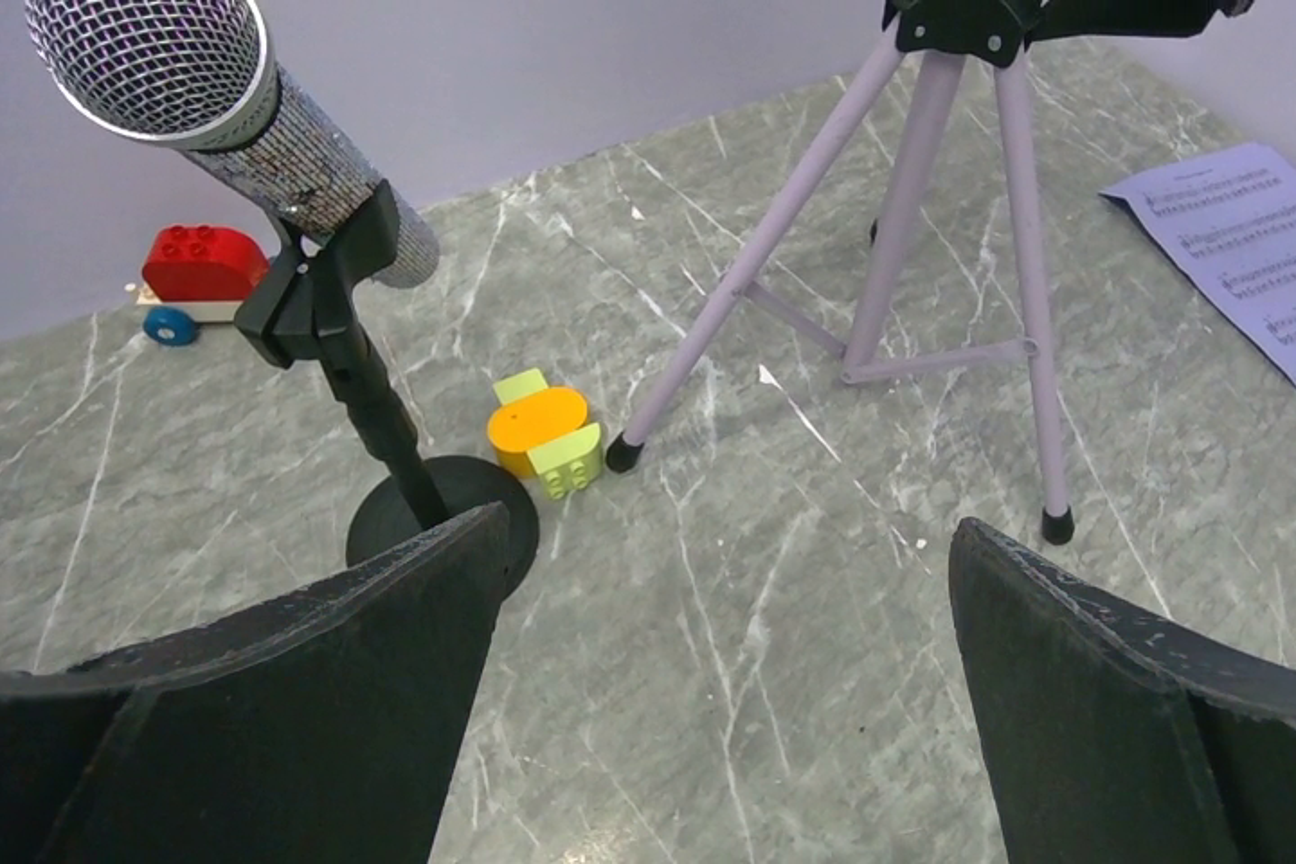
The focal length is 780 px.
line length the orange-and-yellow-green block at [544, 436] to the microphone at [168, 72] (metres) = 0.304
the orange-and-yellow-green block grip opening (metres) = 0.074
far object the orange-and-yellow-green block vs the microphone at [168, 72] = orange-and-yellow-green block
